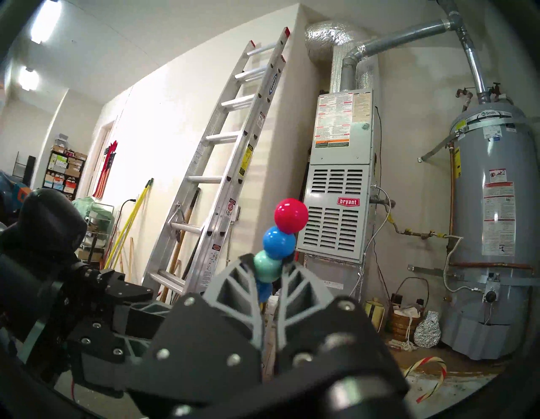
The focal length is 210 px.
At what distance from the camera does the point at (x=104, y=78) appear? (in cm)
approx. 292.1 cm
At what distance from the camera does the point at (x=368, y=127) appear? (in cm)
approx. 108.9 cm
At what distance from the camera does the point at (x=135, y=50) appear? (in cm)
approx. 233.6 cm
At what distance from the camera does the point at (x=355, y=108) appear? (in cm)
approx. 115.1 cm
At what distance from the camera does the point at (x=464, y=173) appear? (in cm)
approx. 103.1 cm
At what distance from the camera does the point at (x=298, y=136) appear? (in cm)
approx. 174.2 cm
